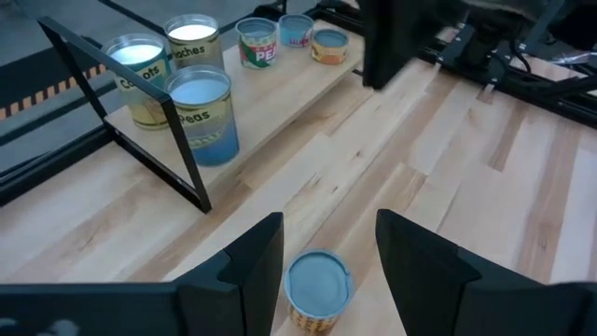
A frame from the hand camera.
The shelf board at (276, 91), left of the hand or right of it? That's left.
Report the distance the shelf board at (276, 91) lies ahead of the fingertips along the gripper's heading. Around 393 millimeters to go.
